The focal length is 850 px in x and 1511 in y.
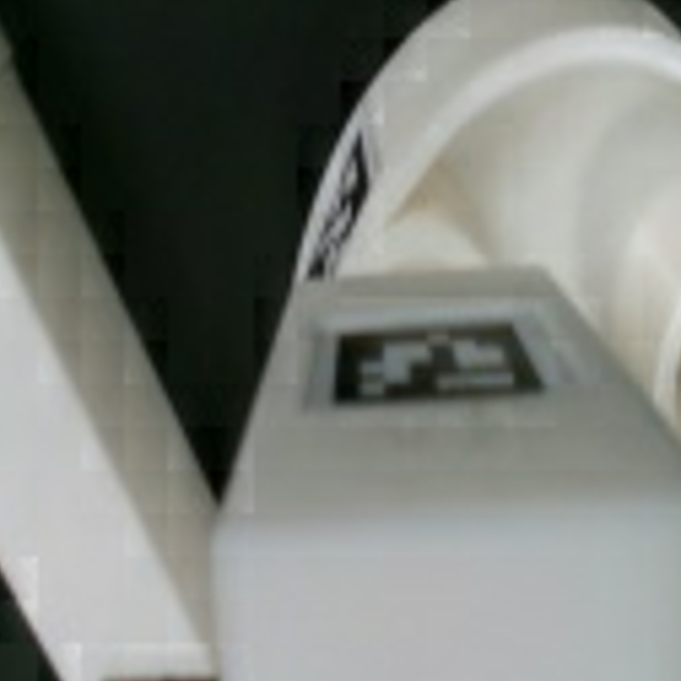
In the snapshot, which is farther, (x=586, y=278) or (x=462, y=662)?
(x=586, y=278)

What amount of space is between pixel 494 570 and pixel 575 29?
0.267 feet

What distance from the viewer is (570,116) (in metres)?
0.154

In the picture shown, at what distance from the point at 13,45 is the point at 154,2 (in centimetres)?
2.5

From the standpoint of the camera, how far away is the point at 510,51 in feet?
0.443

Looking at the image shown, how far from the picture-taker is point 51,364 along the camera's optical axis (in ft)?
0.443

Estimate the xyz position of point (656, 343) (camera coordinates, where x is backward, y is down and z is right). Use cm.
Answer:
(-14.5, 0.0, 5.5)

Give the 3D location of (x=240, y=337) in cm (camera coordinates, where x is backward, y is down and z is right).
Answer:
(-16.9, 0.0, -2.0)

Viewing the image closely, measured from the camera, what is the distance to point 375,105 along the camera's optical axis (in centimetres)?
15.3

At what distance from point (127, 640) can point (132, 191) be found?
0.152 feet

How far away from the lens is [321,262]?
15.3cm

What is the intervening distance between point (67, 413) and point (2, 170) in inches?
0.95

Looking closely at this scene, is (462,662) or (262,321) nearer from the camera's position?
(462,662)

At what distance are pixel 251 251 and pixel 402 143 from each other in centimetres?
4.0

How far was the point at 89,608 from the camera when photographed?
144 mm

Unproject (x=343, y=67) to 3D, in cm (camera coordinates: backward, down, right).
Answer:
(-15.9, -2.9, 0.1)

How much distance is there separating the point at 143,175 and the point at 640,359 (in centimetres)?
9.3

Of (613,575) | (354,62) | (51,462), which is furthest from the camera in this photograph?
(354,62)

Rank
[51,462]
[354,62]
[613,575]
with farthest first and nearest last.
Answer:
[354,62], [51,462], [613,575]

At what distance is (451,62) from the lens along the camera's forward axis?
14.2cm

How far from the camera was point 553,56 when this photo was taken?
0.440ft

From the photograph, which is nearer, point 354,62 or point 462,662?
point 462,662

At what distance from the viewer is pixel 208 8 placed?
15.5 cm
